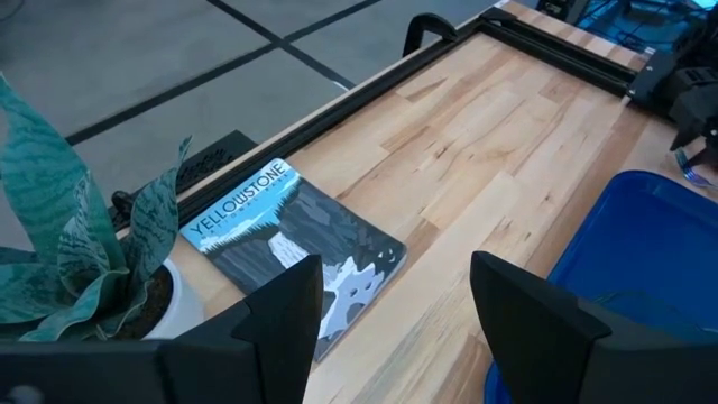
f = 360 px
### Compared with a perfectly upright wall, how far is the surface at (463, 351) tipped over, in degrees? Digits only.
90

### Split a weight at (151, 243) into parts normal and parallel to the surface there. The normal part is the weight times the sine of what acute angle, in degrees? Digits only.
41

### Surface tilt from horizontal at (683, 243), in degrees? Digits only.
1

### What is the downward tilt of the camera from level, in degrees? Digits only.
53

